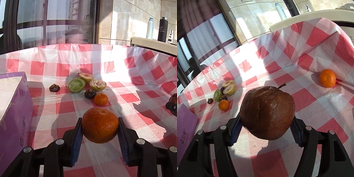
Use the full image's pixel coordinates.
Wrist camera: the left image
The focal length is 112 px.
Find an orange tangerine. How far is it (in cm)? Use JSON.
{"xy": [100, 125], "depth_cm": 9.7}
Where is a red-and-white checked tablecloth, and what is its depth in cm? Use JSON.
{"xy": [137, 122], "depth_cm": 28.4}
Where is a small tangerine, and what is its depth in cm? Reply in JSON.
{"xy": [101, 99], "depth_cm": 32.9}
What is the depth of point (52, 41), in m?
0.629
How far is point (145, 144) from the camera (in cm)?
7.3
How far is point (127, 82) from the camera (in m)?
0.515
